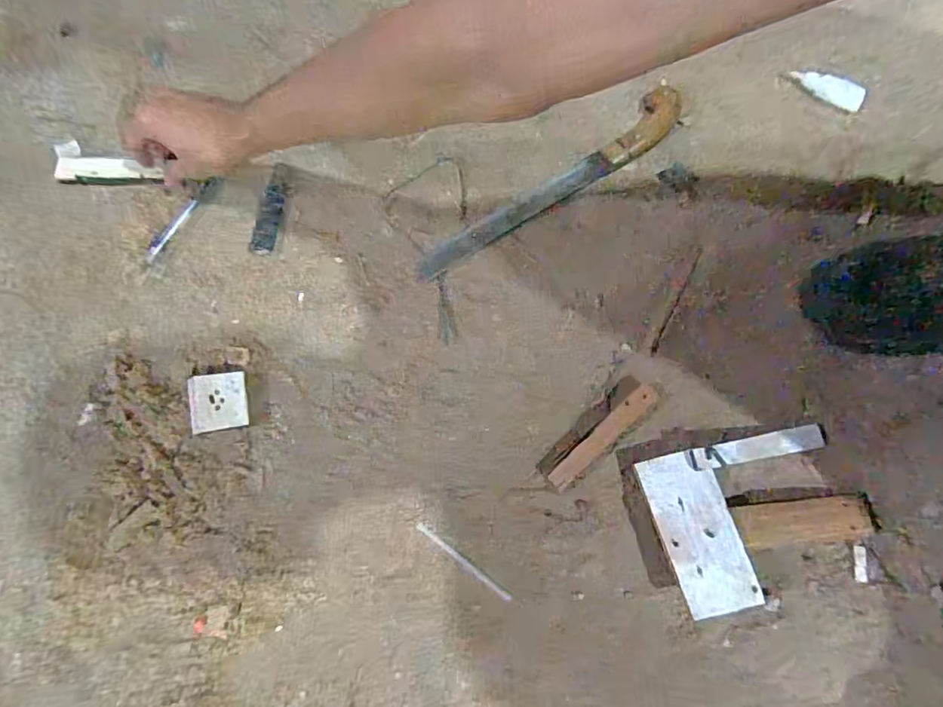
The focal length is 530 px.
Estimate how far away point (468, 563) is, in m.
0.45
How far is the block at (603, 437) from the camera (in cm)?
46.9
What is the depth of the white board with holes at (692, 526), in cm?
43.6
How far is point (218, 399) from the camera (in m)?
0.47
